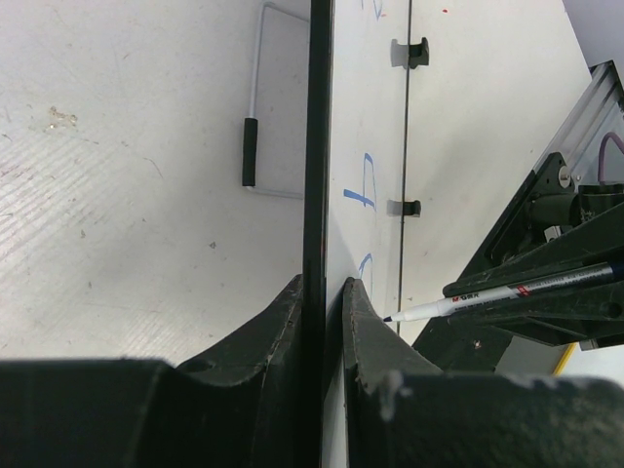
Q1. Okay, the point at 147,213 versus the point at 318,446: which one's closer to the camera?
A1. the point at 318,446

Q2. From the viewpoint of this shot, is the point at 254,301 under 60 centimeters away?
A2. yes

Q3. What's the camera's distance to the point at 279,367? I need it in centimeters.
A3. 8 centimeters

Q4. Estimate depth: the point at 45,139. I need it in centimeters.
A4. 27 centimeters

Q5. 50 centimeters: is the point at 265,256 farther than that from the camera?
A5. no

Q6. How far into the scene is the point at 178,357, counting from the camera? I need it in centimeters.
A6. 31 centimeters

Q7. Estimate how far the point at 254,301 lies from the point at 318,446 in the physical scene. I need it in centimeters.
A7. 24 centimeters

